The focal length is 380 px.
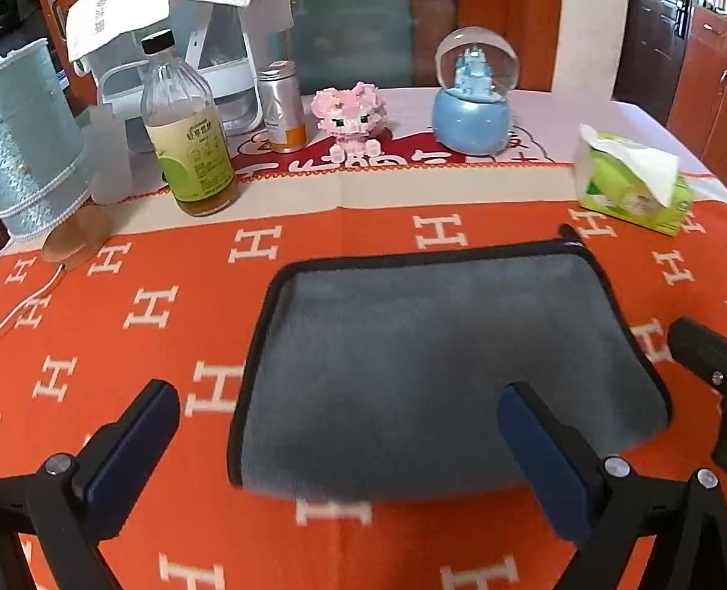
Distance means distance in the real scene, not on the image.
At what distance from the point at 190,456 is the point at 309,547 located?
0.101m

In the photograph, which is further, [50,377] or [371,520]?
[50,377]

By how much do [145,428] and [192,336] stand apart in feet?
0.710

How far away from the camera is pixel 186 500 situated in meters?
0.204

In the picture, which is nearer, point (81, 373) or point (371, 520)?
point (371, 520)

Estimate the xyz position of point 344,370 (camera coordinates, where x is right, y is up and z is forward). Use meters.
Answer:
(-0.013, -0.051, 0.251)

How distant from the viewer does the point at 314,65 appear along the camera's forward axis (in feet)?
1.999

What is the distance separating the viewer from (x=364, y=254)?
0.331 meters

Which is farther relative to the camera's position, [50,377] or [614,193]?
[614,193]

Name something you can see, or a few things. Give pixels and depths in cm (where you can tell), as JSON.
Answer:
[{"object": "green tissue pack", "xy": [633, 185], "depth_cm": 30.6}, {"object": "snow globe", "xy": [474, 96], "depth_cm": 38.1}, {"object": "teal lamp", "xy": [16, 142]}, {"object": "grey towel", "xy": [436, 365], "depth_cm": 25.1}, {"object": "orange tablecloth", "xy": [102, 327], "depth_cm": 29.2}, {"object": "can", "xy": [282, 111], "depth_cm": 41.4}]

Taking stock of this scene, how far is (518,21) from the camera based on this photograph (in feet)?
1.619

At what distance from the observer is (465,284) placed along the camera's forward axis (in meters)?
0.294

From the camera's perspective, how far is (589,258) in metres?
0.296

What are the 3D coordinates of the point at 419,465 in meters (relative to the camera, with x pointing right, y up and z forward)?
(0.034, -0.101, 0.208)

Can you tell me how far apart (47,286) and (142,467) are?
38.6 cm

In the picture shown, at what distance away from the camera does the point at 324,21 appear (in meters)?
0.534

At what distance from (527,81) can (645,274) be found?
468 mm

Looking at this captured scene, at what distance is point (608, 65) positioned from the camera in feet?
1.746
